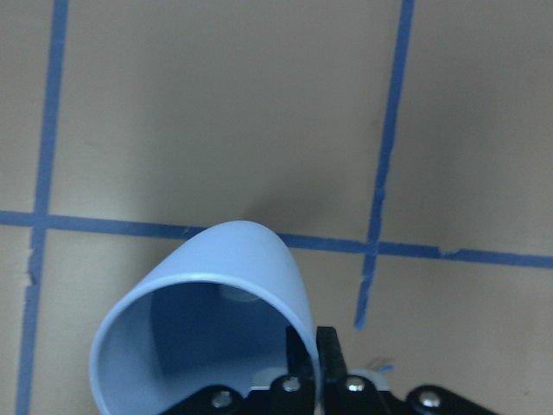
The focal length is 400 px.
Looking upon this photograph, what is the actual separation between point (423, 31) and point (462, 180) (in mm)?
116

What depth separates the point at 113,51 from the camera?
27.7 centimetres

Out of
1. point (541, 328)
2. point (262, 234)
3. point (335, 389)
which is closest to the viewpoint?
point (335, 389)

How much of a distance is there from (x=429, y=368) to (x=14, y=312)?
315mm

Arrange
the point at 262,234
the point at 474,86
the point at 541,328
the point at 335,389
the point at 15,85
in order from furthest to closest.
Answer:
the point at 541,328
the point at 474,86
the point at 15,85
the point at 262,234
the point at 335,389

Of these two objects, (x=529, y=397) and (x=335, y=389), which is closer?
(x=335, y=389)

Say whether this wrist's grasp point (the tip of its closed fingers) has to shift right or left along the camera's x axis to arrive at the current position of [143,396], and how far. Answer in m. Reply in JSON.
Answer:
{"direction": "left", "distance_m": 0.065}

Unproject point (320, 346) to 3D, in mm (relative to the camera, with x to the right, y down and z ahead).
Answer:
(15, 48, 140)

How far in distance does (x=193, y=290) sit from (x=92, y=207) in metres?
0.11

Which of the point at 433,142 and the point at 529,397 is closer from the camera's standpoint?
the point at 433,142

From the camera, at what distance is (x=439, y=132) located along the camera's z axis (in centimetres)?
30.5

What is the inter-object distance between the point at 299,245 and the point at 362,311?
0.235ft

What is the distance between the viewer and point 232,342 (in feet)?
0.68

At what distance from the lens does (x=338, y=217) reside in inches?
11.89

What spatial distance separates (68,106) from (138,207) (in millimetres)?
83

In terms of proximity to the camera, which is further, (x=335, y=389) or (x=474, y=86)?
(x=474, y=86)

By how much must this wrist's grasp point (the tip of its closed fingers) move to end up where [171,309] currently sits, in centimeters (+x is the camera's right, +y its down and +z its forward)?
(-6.5, -0.8, 3.7)

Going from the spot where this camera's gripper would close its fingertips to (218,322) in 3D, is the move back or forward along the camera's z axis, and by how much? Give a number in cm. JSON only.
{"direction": "forward", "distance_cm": 5.9}

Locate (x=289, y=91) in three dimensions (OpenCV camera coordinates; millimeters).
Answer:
(7, -86, 291)

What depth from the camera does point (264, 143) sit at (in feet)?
0.96

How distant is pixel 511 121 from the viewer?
0.31 m

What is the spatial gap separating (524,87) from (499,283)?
154 mm

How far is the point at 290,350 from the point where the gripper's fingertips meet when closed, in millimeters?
25

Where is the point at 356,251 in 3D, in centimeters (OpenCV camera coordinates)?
(5.9, 3.2, 30.5)

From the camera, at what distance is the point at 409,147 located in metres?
0.30

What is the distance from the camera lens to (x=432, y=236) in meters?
0.31

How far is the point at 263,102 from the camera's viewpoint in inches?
11.41
